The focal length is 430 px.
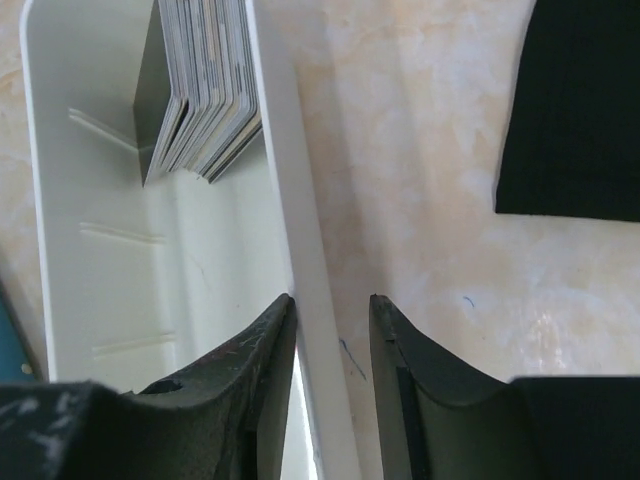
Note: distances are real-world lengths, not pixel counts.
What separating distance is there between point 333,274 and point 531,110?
0.128 m

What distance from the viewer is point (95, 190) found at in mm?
213

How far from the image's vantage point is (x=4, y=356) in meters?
0.258

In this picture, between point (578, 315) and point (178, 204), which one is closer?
point (578, 315)

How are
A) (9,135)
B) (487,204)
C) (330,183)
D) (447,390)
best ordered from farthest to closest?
(9,135), (330,183), (487,204), (447,390)

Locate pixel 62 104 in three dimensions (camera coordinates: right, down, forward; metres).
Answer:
(-0.117, -0.062, 0.203)

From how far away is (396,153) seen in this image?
0.752 ft

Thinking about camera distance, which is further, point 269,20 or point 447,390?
point 269,20

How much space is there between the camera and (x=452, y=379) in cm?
7.5

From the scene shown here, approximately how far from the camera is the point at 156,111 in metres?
0.212

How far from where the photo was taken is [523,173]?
20.3 cm

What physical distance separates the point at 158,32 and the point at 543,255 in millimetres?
206

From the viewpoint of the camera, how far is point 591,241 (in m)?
0.199

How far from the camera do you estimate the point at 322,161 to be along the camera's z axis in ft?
0.785

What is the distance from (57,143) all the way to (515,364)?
0.768 feet

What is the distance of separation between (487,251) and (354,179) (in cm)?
7.9

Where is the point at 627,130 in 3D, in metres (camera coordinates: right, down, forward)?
(0.134, -0.048, 0.179)

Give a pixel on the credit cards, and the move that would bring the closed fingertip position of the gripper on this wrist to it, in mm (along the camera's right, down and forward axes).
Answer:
(207, 90), offset (-53, -85, 37)
